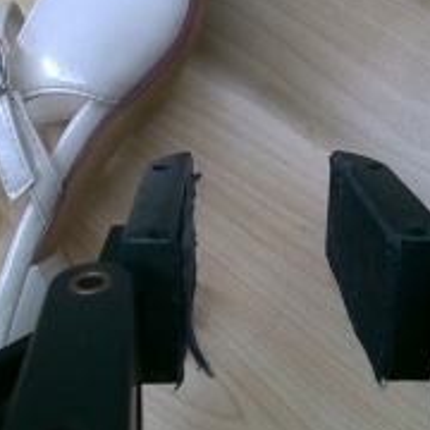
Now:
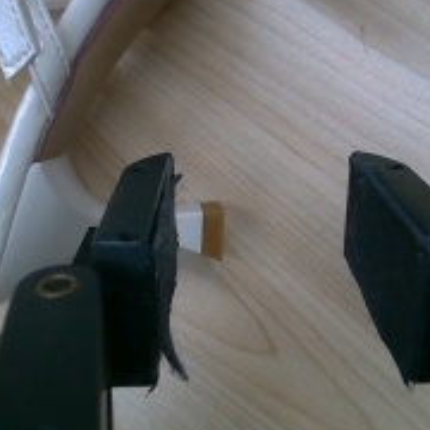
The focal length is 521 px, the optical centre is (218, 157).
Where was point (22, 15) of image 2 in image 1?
[24, 153]
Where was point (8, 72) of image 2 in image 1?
[12, 196]
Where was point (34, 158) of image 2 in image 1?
[33, 261]
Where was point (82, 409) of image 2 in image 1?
on the gripper
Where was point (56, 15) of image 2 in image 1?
[50, 147]
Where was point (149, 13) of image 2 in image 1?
[127, 132]
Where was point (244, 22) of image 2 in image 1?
[211, 126]
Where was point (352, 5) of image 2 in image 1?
[301, 110]
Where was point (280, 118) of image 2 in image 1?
[242, 209]
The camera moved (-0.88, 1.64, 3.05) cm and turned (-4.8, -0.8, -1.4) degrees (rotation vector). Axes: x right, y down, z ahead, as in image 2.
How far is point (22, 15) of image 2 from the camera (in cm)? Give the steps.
Same point in image 1: (24, 153)
Lens distortion: small
With the camera's turn undone = (24, 153) rotated by (4.8, 0.8, 1.4) degrees = (32, 105)
Disparity in y = 105 - 15 = 90 px
Pixels from centre = 105 - 157 = -52 px
Depth = (focal length · move down - pixels from centre · move ahead) / disparity = (521 · 1.64 - (-52) · 3.05) / 90 = (854.44 - (-158.6)) / 90 = 1013.04 / 90 = 11.3 cm
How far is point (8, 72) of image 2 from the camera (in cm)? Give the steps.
Same point in image 1: (12, 196)
Lens distortion: small
With the camera's turn undone = (12, 196) rotated by (4.8, 0.8, 1.4) degrees = (20, 147)
Disparity in y = 147 - 72 = 75 px
Pixels from centre = 147 - 157 = -10 px
Depth = (focal length · move down - pixels from centre · move ahead) / disparity = (521 · 1.64 - (-10) · 3.05) / 75 = (854.44 - (-30.5)) / 75 = 884.94 / 75 = 11.8 cm
